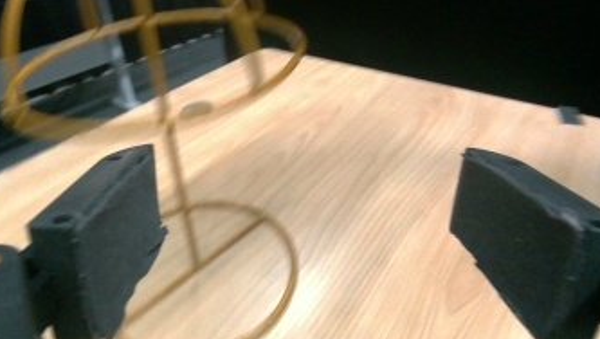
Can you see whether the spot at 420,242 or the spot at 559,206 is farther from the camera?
The spot at 420,242.
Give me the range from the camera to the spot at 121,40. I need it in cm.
219.1 cm.
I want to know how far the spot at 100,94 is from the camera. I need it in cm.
197.7 cm.
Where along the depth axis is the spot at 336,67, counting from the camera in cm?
66.0 cm.
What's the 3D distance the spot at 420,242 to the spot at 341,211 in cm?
7.4 cm.
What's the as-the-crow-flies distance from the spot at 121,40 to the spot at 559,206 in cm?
250.2 cm.
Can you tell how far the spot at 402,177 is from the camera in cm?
41.3 cm.
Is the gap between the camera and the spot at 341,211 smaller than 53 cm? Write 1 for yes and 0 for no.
1
